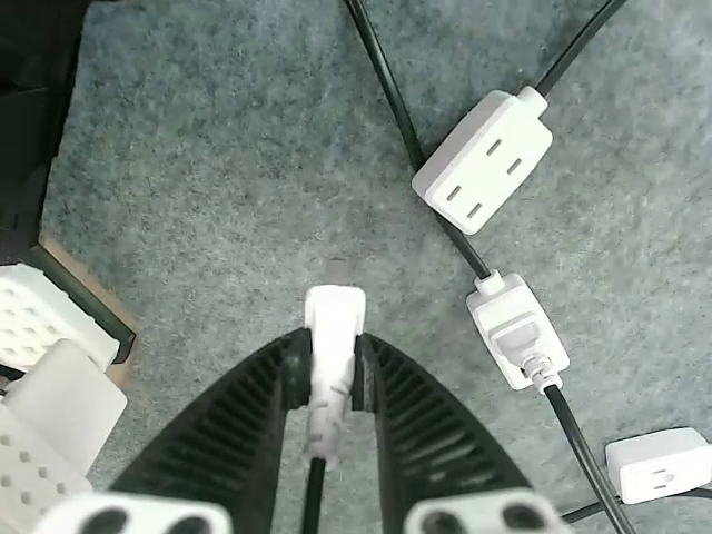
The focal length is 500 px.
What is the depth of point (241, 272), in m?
0.225
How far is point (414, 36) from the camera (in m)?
0.186
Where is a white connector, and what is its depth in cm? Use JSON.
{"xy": [491, 152], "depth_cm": 18.6}
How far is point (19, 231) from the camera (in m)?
0.209
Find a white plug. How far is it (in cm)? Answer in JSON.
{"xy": [665, 462], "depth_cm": 26.3}
